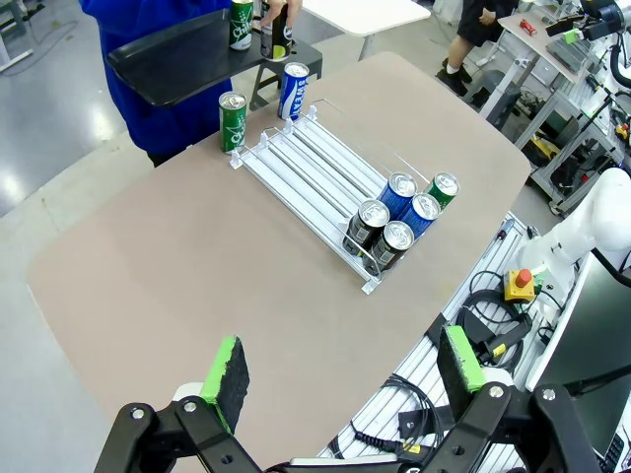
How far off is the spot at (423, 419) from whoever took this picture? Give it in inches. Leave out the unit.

25.9

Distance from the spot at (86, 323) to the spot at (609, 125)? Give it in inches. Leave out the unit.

104.7

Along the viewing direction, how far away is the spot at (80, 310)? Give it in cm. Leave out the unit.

51.5

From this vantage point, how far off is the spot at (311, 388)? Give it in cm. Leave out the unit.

54.3

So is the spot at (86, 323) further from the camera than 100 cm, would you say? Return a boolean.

false

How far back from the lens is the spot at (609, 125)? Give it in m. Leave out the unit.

1.616

